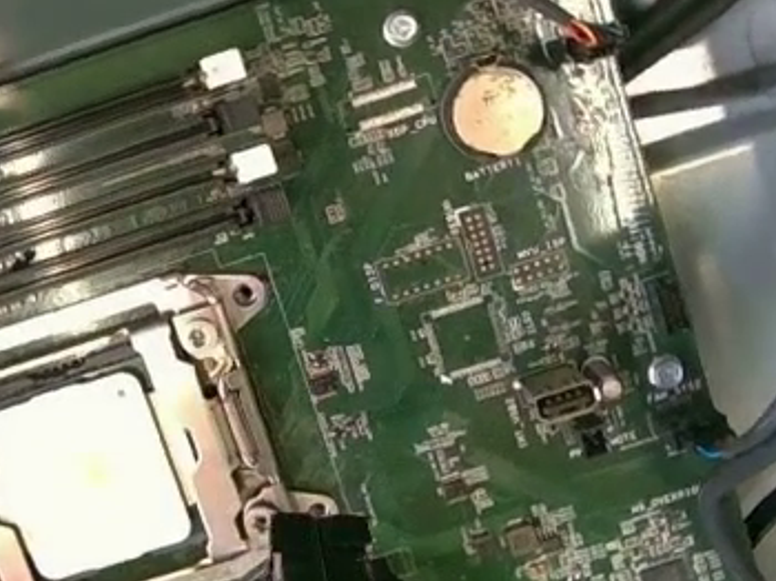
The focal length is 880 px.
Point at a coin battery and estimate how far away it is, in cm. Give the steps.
Location: (493, 107)
Opposite edges: (455, 89), (540, 131)
Span in pixels = √((540 − 455)² + (131 − 89)²) = 95 px
True span ≈ 2.1 cm
Distance = focal length × true span / span in pixels = 880 × 2.1 / 95 = 19.5 cm
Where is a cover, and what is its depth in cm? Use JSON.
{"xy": [233, 437], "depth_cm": 20.2}
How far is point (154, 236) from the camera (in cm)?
20.2
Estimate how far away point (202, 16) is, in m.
0.196
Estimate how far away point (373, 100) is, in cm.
19.9
